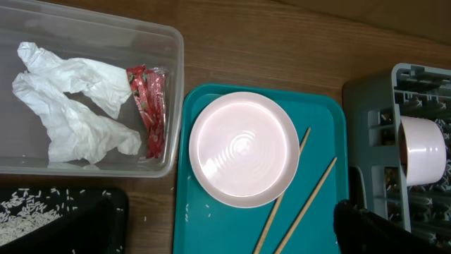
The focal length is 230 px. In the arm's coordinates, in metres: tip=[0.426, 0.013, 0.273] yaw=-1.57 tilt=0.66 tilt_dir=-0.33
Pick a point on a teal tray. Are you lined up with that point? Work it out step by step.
Teal tray: pixel (224, 232)
Where the gripper would land if it went straight down: (182, 177)
Error right in the picture ≈ 0.069 m
Error up in the picture ≈ -0.087 m
Picture right, in the arm's axes = (cos(yaw), sin(yaw)) = (cos(-1.57), sin(-1.57)) = (0.001, -1.000)
Picture up, in the arm's axes = (-sin(yaw), cos(yaw)) = (1.000, 0.001)
Move = error right × picture right + error up × picture up = 0.069 × (0.001, -1.000) + (-0.087) × (1.000, 0.001) = (-0.087, -0.069) m
Target = tip + move = (0.426, 0.013) + (-0.087, -0.069) = (0.339, -0.056) m
Length of the move = √((-0.087)² + (-0.069)²) = 0.111 m
Lined up (within 0.02 m)? 0.111 ≥ 0.02, so no
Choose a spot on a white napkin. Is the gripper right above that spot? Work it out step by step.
White napkin: pixel (87, 76)
Where the gripper would land if it went straight down: (182, 177)
Error right in the picture ≈ -0.140 m
Error up in the picture ≈ 0.138 m
Picture right, in the arm's axes = (cos(yaw), sin(yaw)) = (cos(-1.57), sin(-1.57)) = (0.001, -1.000)
Picture up, in the arm's axes = (-sin(yaw), cos(yaw)) = (1.000, 0.001)
Move = error right × picture right + error up × picture up = -0.140 × (0.001, -1.000) + 0.138 × (1.000, 0.001) = (0.138, 0.140) m
Target = tip + move = (0.426, 0.013) + (0.138, 0.140) = (0.564, 0.153) m
Length of the move = √(0.138² + 0.140²) = 0.197 m
Lined up (within 0.02 m)? 0.197 ≥ 0.02, so no
